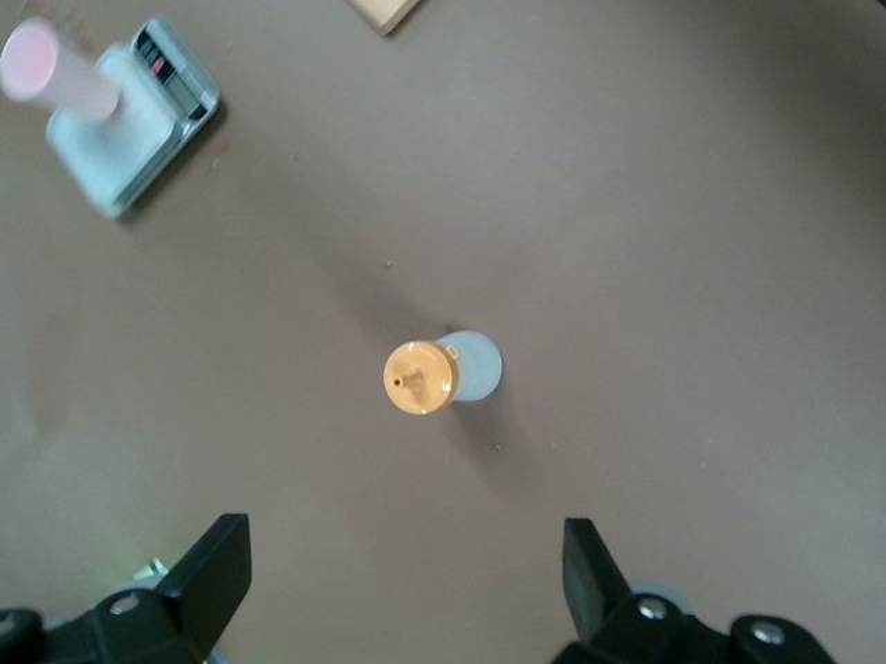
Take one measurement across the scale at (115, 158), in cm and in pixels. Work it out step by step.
Physical size ≈ 20.4 cm
Edges: (74, 176), (189, 51)
Apparent size = √((189 - 74)² + (176 - 51)²) = 170 px
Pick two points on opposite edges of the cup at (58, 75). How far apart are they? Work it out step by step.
Physical size ≈ 7.1 cm
Edges: (35, 102), (80, 52)
Apparent size = √((80 - 35)² + (102 - 52)²) = 67 px
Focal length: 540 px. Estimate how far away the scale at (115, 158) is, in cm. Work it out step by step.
Depth = focal length · physical size / apparent size = 540 · 20.4 / 170 = 64.8 cm
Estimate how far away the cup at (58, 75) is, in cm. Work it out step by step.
Depth = focal length · physical size / apparent size = 540 · 7.1 / 67 = 57.2 cm
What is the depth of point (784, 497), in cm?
46.6
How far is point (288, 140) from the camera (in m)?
0.600
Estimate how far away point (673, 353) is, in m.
0.491
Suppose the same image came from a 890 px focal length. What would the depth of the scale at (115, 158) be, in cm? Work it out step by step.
Depth = focal length · physical size / apparent size = 890 · 20.4 / 170 = 106.8 cm
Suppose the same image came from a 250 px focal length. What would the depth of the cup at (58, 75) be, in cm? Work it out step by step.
Depth = focal length · physical size / apparent size = 250 · 7.1 / 67 = 26.5 cm
